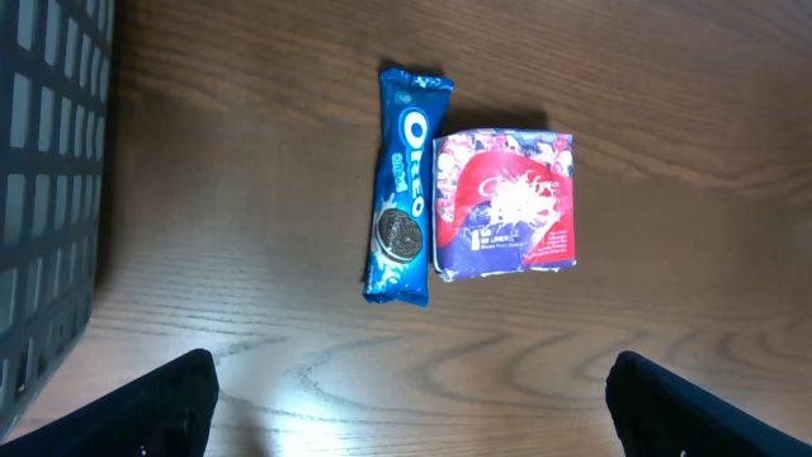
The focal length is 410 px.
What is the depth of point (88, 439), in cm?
6.0
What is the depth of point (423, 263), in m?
0.352
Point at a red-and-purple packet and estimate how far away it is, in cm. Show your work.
Pixel: (503, 169)
Edges: (502, 130), (505, 272)
Span in the image = √((505 - 502)² + (272 - 130)²) = 142 px
Physical span ≈ 11.9 cm
Depth = focal length × physical span / span in the image = 410 × 11.9 / 142 = 34.4 cm
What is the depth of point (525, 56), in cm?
39.9
